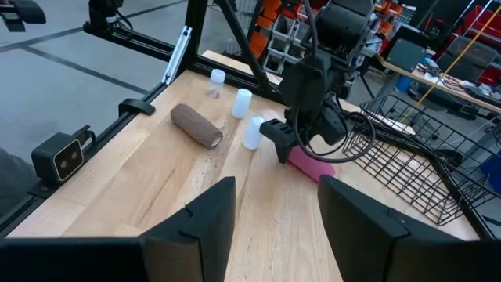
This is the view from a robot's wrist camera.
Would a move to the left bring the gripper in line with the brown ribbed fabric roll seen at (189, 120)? Yep.
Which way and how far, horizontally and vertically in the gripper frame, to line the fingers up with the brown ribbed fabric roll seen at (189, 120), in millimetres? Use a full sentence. The alignment correction needed for the brown ribbed fabric roll seen at (189, 120) in the gripper's frame is 124 mm to the left and 66 mm down.
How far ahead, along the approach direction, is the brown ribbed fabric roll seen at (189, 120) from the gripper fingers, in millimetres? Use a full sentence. Counting only the direction the gripper points, the brown ribbed fabric roll seen at (189, 120) is ahead of the jaw tips by 347 mm.
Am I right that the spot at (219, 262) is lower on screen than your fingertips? Yep.
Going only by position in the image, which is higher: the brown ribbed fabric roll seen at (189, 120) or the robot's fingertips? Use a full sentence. In the image, the brown ribbed fabric roll seen at (189, 120) appears higher than the robot's fingertips.
